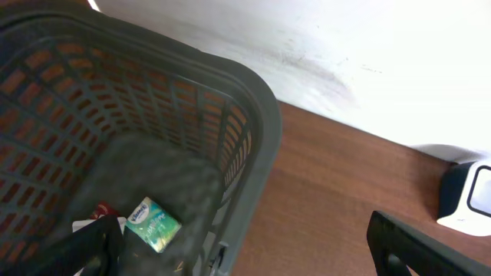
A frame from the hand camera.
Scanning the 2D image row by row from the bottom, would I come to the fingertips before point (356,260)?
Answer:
No
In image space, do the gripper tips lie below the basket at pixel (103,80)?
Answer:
Yes
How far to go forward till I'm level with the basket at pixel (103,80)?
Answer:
~257 mm
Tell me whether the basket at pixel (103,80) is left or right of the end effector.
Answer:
Left
